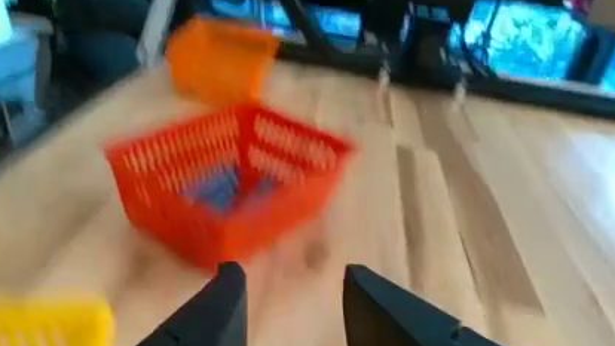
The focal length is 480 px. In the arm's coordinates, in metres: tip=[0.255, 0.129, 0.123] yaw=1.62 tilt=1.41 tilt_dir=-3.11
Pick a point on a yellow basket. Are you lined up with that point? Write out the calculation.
Yellow basket: at (8, 343)
Going straight down, the gripper lands: below the image
Gap right in the image ~ -0.103 m
Gap up in the image ~ 0.052 m
Image right, in the arm's axes = (cos(yaw), sin(yaw)) = (cos(1.62), sin(1.62)) = (-0.049, 0.999)
Image up, in the arm's axes = (-sin(yaw), cos(yaw)) = (-0.999, -0.049)
Move = gap right * image right + gap up * image up = -0.103 * (-0.049, 0.999) + 0.052 * (-0.999, -0.049) = (-0.047, -0.105) m
Goal = tip + move = (0.255, 0.129) + (-0.047, -0.105) = (0.208, 0.024) m
Length of the move = sqrt((-0.047)**2 + (-0.105)**2) = 0.115 m
Lined up (within 0.02 m)? 0.115 >= 0.02, so no
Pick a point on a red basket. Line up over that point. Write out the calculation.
Red basket: at (226, 178)
Going straight down, the gripper lands: below the image
Gap right in the image ~ -0.025 m
Gap up in the image ~ 0.263 m
Image right, in the arm's axes = (cos(yaw), sin(yaw)) = (cos(1.62), sin(1.62)) = (-0.049, 0.999)
Image up, in the arm's axes = (-sin(yaw), cos(yaw)) = (-0.999, -0.049)
Move = gap right * image right + gap up * image up = -0.025 * (-0.049, 0.999) + 0.263 * (-0.999, -0.049) = (-0.262, -0.038) m
Goal = tip + move = (0.255, 0.129) + (-0.262, -0.038) = (-0.007, 0.091) m
Length of the move = sqrt((-0.262)**2 + (-0.038)**2) = 0.265 m
Lined up before the move (within 0.02 m)? 0.265 >= 0.02, so no
